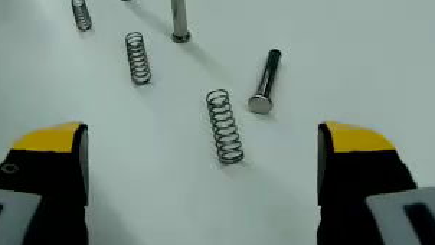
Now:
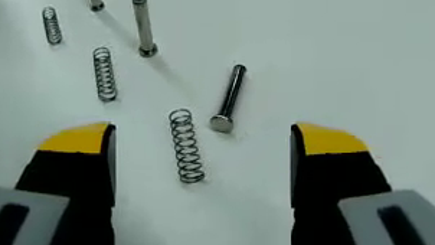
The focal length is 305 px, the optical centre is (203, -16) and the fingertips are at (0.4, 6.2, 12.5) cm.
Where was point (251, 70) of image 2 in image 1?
[284, 55]
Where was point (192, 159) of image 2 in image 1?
[231, 139]
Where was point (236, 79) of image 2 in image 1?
[272, 64]
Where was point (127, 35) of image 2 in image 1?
[159, 22]
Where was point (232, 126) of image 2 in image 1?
[271, 106]
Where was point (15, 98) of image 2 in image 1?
[41, 82]
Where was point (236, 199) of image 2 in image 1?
[275, 181]
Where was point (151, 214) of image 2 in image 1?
[186, 196]
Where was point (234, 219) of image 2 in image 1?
[272, 201]
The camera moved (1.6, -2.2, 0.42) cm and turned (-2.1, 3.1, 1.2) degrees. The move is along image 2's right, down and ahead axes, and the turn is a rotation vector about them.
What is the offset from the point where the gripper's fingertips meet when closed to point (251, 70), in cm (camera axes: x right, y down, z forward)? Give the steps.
In image 1: (284, 55)
Lens distortion: small
With the camera's turn undone = (284, 55) rotated by (2.1, -3.1, -1.2) degrees = (267, 41)
Disparity in y = 41 - 70 = -29 px
Pixels from centre = 41 - (-16) = 57 px
Depth = (focal length * move down - pixels from centre * move ahead) / disparity = (305 * (-2.2) - 57 * 0.42) / (-29) = (-671 - 23.94) / (-29) = -694.94 / (-29) = 24.0 cm
Right of the camera: about 3.8 cm
Down from the camera: about 7.0 cm
Offset = (right, down, depth) - fingertips = (3.8, 7.0, 24.0) - (0.4, 6.2, 12.5) = (3.4, 0.8, 11.5) cm
Between the fingers? no
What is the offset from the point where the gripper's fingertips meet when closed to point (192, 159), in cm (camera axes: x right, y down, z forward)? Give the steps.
In image 1: (231, 139)
Lens distortion: too large to triangulate
Depth by eye: about 17.7 cm
Right of the camera: about -0.8 cm
Down from the camera: about 11.5 cm
Offset = (right, down, depth) - fingertips = (-0.8, 11.5, 17.7) - (0.4, 6.2, 12.5) = (-1.2, 5.3, 5.2) cm
Between the fingers? no
